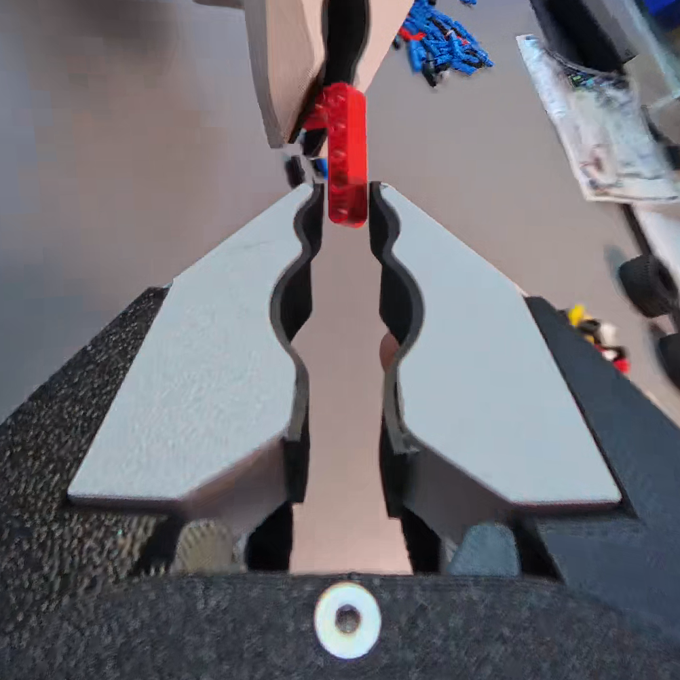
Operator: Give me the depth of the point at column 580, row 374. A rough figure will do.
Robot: about 8 centimeters
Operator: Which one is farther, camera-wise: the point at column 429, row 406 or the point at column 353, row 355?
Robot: the point at column 353, row 355
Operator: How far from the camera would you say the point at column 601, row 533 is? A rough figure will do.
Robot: about 6 centimeters
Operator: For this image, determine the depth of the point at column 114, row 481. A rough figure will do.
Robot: about 7 centimeters
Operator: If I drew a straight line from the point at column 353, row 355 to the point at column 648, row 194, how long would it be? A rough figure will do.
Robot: about 37 centimeters
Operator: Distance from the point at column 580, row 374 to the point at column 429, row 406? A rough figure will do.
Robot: about 2 centimeters
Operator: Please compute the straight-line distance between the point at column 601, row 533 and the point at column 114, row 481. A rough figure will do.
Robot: about 6 centimeters
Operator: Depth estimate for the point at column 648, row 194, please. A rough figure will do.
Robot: about 45 centimeters
